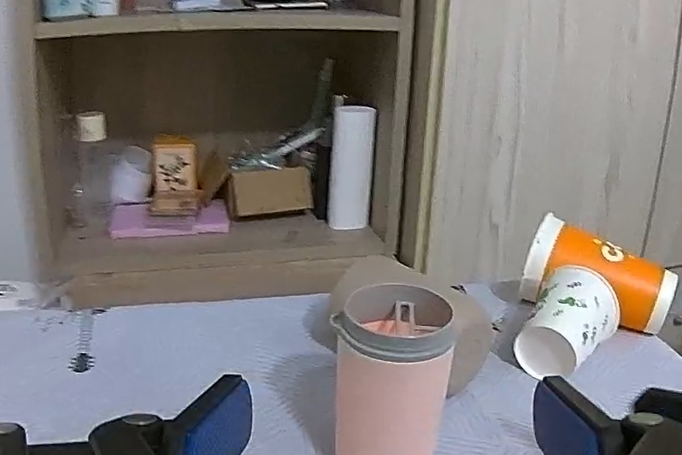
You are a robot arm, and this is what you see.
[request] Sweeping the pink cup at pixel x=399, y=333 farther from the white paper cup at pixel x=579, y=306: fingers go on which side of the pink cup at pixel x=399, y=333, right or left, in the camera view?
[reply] Right.
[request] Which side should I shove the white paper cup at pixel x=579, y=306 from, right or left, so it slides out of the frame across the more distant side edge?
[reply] Right.
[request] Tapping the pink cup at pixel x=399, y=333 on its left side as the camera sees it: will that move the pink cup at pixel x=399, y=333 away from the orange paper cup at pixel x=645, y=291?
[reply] No.
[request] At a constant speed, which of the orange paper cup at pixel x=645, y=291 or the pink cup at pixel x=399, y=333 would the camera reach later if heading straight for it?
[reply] The orange paper cup.
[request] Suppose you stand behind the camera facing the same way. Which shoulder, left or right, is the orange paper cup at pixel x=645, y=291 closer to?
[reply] Right.
